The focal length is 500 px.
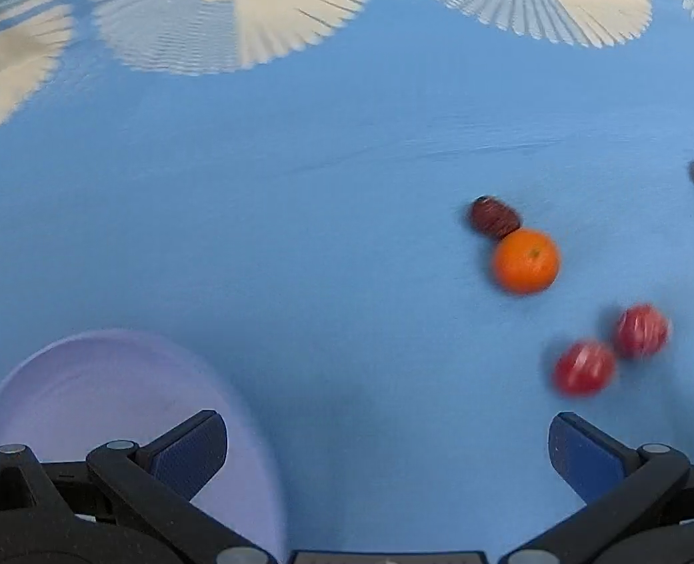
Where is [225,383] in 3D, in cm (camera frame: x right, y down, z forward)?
(-6.8, 5.6, 26.7)

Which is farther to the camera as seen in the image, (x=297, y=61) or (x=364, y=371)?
(x=297, y=61)

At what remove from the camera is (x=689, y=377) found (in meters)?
0.248

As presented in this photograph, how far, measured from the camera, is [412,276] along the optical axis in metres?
0.288

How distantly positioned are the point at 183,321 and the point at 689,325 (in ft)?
1.043

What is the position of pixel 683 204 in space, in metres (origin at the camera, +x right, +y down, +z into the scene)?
(0.246, -0.060, 0.301)

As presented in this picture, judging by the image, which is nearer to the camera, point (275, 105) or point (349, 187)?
point (349, 187)

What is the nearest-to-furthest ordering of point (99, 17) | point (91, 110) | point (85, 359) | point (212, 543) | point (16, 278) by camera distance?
point (212, 543) → point (85, 359) → point (16, 278) → point (91, 110) → point (99, 17)

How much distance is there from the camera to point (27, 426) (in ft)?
0.805

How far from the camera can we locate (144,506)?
7.2 centimetres

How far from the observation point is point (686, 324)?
263mm

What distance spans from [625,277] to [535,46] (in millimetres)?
221

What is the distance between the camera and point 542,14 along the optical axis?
38.9 cm

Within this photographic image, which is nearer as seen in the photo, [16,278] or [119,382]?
[119,382]

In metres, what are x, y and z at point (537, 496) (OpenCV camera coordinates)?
(0.098, 0.113, 0.228)

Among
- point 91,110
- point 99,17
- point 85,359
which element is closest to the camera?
point 85,359

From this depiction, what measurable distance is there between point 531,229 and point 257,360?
0.568ft

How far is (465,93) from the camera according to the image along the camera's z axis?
13.69 inches

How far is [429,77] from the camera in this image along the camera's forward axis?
0.356m

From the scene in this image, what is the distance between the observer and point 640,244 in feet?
0.946

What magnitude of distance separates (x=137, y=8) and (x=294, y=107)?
0.229 metres

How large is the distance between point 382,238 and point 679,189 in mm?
230

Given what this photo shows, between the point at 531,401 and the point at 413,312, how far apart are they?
0.083m
